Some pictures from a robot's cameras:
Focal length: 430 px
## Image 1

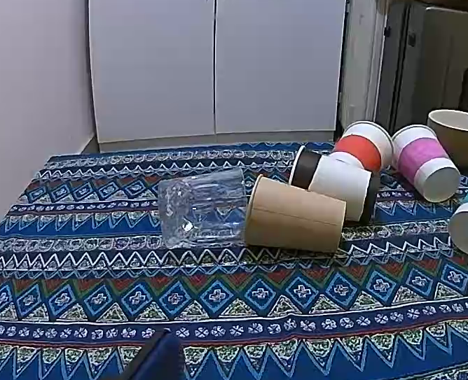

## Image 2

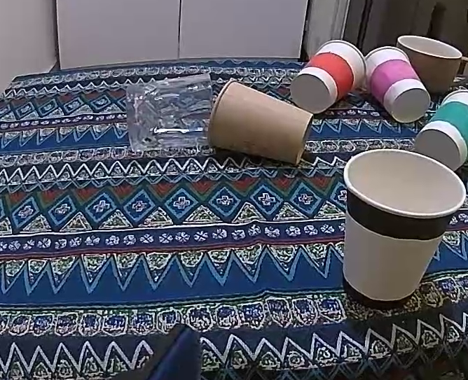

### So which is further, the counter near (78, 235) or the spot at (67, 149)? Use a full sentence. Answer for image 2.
Seen from the camera, of the counter near (78, 235) and the spot at (67, 149) the further one is the spot at (67, 149).

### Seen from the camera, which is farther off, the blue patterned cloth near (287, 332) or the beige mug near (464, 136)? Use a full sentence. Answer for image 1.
Of the blue patterned cloth near (287, 332) and the beige mug near (464, 136), the more distant from the viewpoint is the beige mug.

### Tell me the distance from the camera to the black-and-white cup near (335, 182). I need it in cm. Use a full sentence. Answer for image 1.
The camera is separated from the black-and-white cup near (335, 182) by 42.6 centimetres.

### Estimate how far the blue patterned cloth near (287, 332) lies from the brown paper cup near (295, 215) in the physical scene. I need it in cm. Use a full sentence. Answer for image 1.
The distance separating the brown paper cup near (295, 215) and the blue patterned cloth near (287, 332) is roughly 11.1 centimetres.

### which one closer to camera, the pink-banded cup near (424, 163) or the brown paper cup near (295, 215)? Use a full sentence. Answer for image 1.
Between the pink-banded cup near (424, 163) and the brown paper cup near (295, 215), the one closer to the camera is the brown paper cup.

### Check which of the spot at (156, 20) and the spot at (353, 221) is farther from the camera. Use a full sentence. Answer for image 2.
Between the spot at (353, 221) and the spot at (156, 20), the one that lies farther from the camera is the spot at (156, 20).

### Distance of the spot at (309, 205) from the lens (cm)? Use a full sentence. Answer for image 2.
As far as I can tell, the spot at (309, 205) is 36.3 centimetres from the camera.

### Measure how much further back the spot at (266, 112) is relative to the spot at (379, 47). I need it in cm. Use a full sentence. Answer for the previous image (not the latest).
The front-to-back separation from the spot at (379, 47) back to the spot at (266, 112) is 33.9 centimetres.

